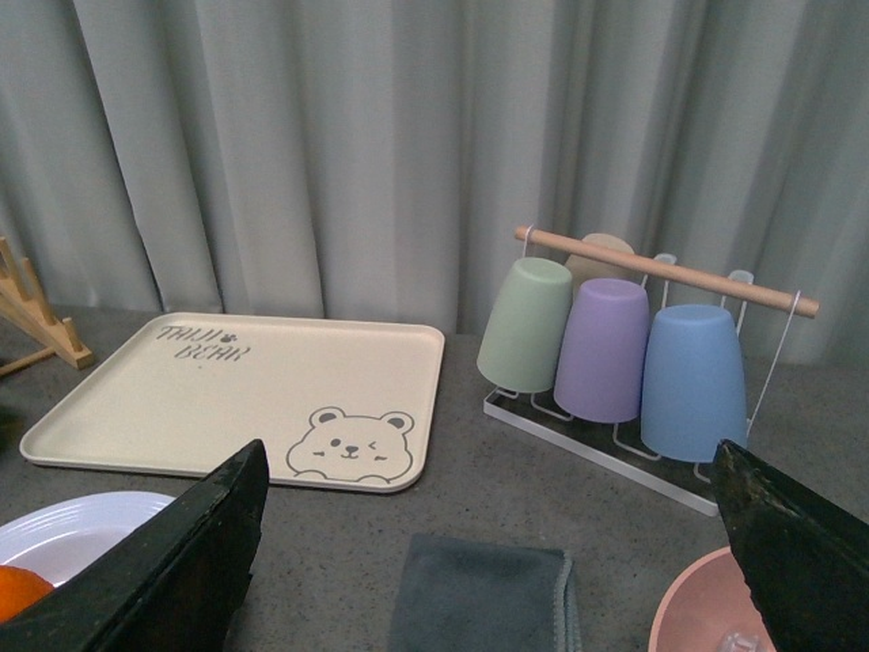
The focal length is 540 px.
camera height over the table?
34.8 centimeters
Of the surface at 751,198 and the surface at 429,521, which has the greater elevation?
The surface at 751,198
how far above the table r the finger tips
27.9 centimeters
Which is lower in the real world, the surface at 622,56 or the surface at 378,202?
The surface at 378,202
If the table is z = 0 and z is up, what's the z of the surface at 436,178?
19.8 centimeters
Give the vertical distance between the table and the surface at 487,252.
10.2 centimeters
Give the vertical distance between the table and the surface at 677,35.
33.9 centimeters
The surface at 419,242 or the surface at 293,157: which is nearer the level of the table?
The surface at 419,242
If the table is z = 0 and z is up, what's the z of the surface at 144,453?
0.0 centimeters
